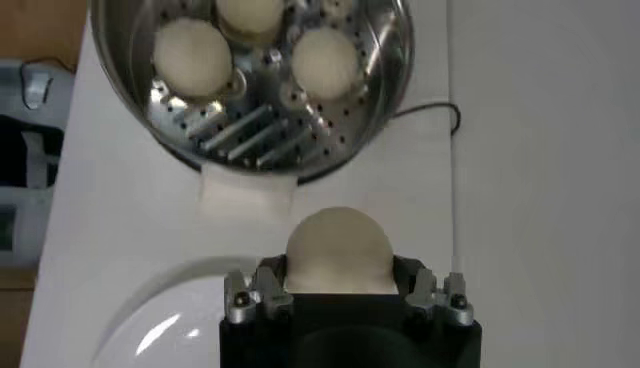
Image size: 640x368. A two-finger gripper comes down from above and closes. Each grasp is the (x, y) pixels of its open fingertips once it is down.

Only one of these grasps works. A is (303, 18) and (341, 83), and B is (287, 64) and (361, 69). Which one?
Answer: B

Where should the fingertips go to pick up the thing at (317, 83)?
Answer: [[286, 50], [360, 82]]

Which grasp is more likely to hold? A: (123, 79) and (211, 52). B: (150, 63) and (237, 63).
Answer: B

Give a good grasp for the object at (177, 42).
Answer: [[150, 74], [237, 51]]

